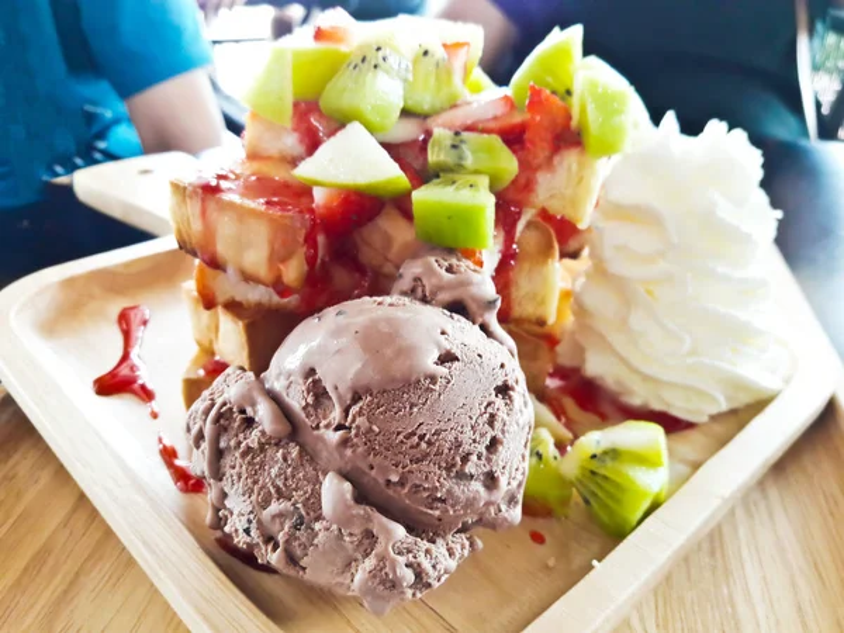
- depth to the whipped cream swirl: 293 millimeters
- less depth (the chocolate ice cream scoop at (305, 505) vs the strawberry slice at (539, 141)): the chocolate ice cream scoop
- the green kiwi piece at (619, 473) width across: 26 millimeters
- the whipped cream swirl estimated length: 84 millimeters
